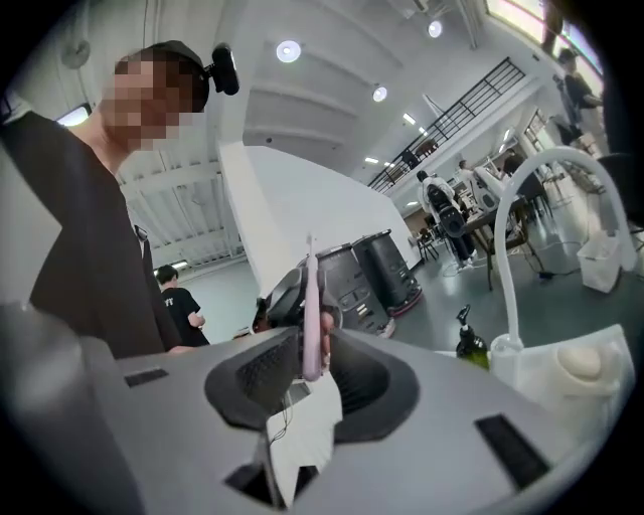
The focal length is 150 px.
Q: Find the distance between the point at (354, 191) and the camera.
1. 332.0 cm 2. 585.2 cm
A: 1. 332.0 cm
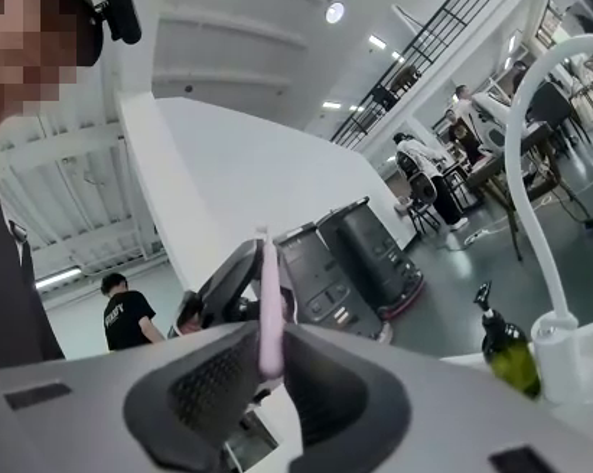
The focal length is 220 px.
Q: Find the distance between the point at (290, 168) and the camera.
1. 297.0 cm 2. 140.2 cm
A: 1. 297.0 cm
